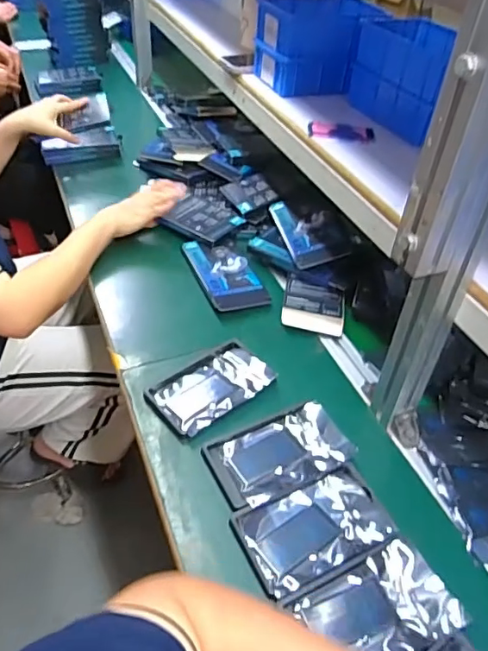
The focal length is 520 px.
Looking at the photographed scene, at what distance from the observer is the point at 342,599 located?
20.08 inches

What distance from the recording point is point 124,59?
1.66 meters

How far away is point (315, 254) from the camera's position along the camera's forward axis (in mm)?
834

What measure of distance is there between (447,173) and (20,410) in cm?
84.3

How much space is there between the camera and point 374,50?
767 millimetres

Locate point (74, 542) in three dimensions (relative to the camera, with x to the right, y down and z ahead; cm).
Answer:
(-42.0, 53.7, 128.2)

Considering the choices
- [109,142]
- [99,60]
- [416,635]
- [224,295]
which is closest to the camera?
[416,635]

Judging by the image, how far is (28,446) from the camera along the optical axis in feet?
4.36

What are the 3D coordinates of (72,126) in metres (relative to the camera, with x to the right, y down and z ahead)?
(-0.353, -0.410, 1.069)

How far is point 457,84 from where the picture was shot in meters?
0.39

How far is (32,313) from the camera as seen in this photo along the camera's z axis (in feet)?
2.54

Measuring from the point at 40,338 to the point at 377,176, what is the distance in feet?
2.15

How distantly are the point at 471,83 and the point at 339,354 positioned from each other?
0.45 meters

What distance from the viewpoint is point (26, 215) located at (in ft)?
5.44

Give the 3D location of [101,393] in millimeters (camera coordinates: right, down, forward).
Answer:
(-285, 135, 1035)

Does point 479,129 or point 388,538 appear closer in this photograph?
point 479,129

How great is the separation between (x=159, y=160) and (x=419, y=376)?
726 millimetres

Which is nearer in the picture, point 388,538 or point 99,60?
point 388,538

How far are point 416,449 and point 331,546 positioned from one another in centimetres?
18.2

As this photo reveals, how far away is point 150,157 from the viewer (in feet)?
3.56

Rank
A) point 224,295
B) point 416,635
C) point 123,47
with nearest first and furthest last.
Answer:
1. point 416,635
2. point 224,295
3. point 123,47

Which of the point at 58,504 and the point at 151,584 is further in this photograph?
the point at 58,504

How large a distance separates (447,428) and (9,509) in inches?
43.25
